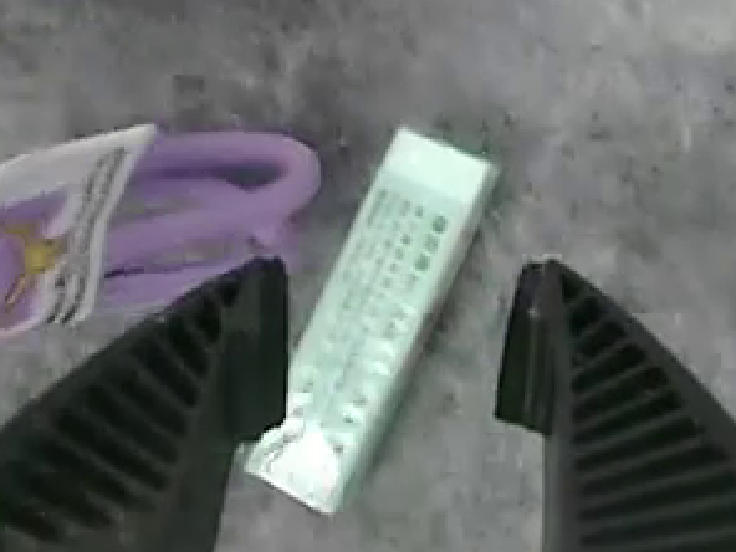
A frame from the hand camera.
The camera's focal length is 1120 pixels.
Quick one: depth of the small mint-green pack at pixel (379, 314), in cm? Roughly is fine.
It's 17 cm away.

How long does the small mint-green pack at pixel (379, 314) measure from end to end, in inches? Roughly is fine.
It's about 2 in long.

